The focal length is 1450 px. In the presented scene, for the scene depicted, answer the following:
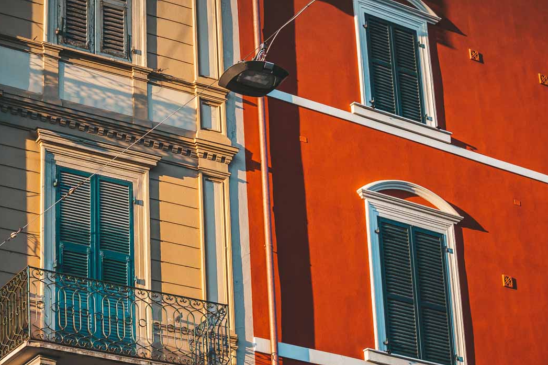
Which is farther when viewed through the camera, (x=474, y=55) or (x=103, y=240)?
(x=474, y=55)

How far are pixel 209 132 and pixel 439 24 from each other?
5164 millimetres

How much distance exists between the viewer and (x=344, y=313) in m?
19.5

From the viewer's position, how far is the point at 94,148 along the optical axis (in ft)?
60.7

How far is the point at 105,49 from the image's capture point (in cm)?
1942

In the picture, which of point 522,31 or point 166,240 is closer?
point 166,240

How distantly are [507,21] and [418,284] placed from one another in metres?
5.65

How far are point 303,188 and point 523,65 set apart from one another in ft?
18.1

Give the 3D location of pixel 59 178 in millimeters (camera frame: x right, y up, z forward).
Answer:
(-2692, 50, 18122)

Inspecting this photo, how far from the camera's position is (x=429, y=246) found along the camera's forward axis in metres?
20.8

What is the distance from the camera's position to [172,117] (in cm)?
1937

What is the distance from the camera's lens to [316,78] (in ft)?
68.8

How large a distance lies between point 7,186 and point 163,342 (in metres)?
2.76

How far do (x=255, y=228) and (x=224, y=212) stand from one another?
0.48 m

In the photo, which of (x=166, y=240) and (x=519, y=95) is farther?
(x=519, y=95)

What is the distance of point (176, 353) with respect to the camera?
17062 millimetres

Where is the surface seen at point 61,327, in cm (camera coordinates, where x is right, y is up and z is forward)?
(-242, -165, 1637)

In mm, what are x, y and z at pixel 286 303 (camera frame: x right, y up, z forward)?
(159, -1597, 19024)

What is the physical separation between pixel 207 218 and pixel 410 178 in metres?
3.60

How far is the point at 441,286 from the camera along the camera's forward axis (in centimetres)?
2069

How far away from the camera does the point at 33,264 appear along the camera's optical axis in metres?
17.4
